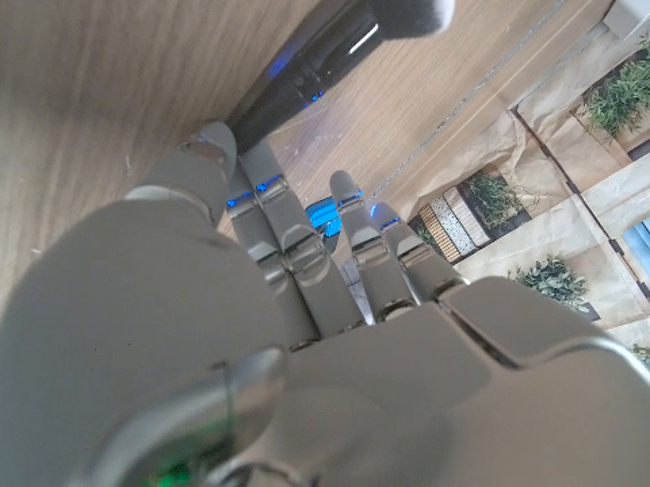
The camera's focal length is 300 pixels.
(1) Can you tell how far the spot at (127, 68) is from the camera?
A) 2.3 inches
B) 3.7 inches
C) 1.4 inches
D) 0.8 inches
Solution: B
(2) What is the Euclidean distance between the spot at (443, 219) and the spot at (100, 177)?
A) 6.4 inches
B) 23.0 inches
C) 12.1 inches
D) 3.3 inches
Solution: B
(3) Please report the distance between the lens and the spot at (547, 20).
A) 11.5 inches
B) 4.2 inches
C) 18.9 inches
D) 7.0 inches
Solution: A
